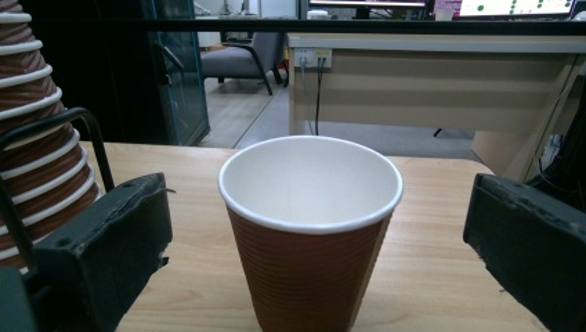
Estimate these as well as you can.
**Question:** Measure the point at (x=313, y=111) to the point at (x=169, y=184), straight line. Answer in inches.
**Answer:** 47.3

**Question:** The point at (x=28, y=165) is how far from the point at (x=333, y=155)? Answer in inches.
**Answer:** 6.5

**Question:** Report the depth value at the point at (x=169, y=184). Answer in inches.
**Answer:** 13.7

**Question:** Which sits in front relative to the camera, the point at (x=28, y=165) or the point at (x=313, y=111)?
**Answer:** point at (x=28, y=165)

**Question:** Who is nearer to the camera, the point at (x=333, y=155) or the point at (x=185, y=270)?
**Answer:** point at (x=333, y=155)

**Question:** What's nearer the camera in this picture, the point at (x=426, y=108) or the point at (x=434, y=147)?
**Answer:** point at (x=426, y=108)

